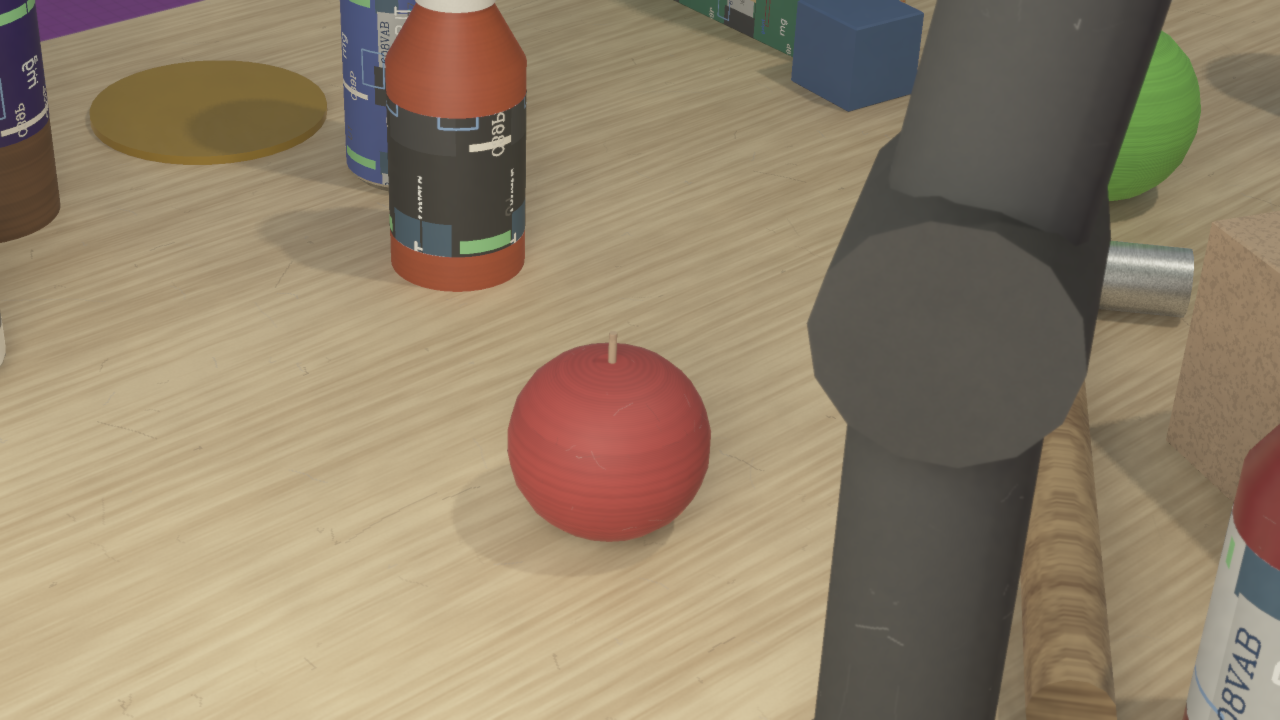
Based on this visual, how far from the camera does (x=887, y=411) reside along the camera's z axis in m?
0.40

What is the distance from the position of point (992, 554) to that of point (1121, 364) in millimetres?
328

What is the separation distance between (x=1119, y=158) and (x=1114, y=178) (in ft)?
0.03

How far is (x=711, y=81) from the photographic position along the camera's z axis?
944mm

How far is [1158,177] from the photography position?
825 millimetres

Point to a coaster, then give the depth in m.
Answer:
(208, 112), 0.882 m

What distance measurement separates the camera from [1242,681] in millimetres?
518

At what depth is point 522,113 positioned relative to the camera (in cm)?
74.4

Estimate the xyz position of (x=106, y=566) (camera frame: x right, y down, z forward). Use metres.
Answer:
(-0.163, 0.063, 0.609)

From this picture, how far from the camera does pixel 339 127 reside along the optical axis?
884mm

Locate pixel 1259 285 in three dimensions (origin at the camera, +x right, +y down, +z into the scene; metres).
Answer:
(0.196, -0.024, 0.630)

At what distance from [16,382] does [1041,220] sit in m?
0.43

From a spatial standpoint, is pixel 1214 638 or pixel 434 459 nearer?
pixel 1214 638

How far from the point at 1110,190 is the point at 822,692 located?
41.6 cm

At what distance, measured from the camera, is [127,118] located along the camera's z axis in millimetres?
874

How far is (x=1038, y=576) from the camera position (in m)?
0.59

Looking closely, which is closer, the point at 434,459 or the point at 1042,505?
the point at 1042,505
